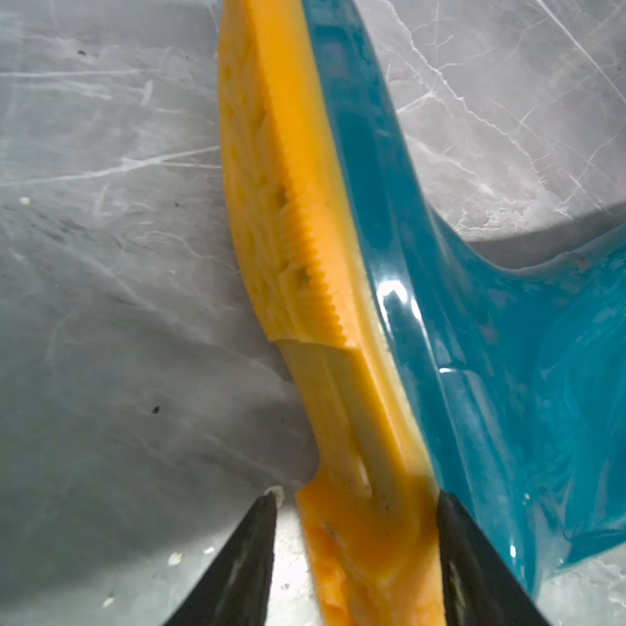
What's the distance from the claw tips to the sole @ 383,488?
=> 0.8 centimetres.
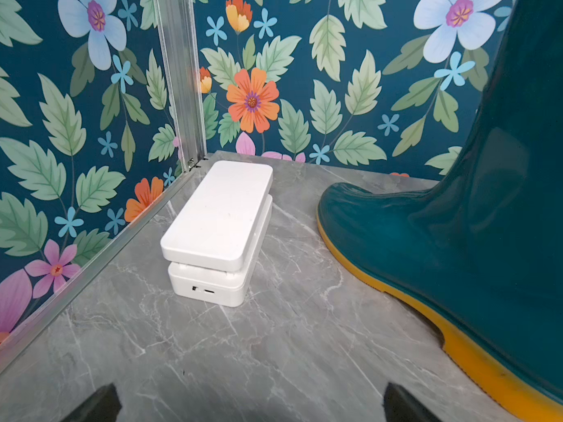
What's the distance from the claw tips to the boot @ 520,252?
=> 16.5 centimetres.
